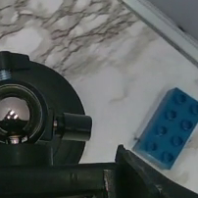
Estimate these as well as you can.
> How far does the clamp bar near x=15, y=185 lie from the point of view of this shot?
5 inches
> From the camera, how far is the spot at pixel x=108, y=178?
5 inches
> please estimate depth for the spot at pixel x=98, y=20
14 inches
